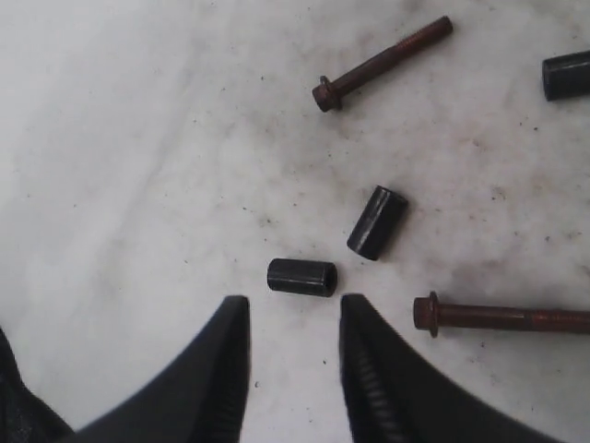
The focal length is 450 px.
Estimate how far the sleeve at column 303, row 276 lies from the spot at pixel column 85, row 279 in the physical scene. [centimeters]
The distance is about 18.4cm.
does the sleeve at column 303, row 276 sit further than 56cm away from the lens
no
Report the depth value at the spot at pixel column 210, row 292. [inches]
Its depth is about 10.8in.
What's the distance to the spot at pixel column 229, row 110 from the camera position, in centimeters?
Maybe 27.8cm.
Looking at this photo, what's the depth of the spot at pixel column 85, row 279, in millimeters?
About 326mm from the camera.
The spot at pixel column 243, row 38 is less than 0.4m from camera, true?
yes
